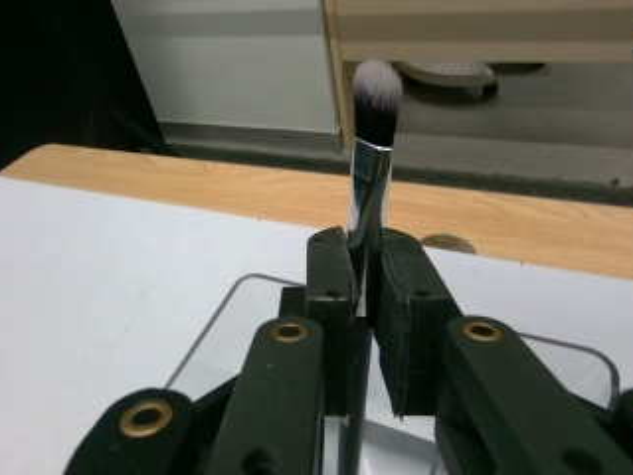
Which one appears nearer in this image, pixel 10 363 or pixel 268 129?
pixel 10 363

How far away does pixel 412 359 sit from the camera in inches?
3.10

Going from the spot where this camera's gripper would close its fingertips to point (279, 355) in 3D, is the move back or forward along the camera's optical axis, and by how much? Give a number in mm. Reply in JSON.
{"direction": "back", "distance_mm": 47}

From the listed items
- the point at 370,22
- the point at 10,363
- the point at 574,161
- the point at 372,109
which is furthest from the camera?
the point at 574,161

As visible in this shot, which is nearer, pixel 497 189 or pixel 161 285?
pixel 161 285

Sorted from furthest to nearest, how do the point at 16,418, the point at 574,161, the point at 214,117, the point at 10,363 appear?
1. the point at 214,117
2. the point at 574,161
3. the point at 10,363
4. the point at 16,418

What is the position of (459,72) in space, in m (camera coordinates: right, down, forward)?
(0.564, -0.649, 1.675)

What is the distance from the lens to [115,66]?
1334mm

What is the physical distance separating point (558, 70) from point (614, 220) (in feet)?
6.045

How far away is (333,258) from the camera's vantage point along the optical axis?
9.5 cm

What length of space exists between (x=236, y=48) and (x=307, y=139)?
1.279 ft

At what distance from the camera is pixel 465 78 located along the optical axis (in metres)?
1.665

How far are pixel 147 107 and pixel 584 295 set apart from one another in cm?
144.8

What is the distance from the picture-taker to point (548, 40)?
1.128 m

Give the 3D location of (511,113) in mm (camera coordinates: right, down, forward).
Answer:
(743, -472, 1624)

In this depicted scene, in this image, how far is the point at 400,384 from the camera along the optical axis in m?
0.081

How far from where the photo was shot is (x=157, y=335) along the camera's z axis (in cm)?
28.4

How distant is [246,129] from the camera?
65.29 inches

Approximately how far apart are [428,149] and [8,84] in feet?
4.285

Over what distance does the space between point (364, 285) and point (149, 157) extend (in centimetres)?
46.8

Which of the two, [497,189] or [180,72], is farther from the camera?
[180,72]

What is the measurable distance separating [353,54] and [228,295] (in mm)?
1222

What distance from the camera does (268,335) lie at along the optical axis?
0.233 ft

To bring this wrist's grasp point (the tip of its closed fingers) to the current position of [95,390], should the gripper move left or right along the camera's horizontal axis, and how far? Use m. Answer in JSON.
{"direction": "left", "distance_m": 0.143}

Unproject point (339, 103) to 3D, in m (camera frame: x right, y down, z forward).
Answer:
(0.078, -0.453, 1.457)

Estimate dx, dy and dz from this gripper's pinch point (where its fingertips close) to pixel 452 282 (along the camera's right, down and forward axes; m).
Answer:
(0.078, 0.022, 0.166)

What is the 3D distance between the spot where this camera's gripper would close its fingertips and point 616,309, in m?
0.212
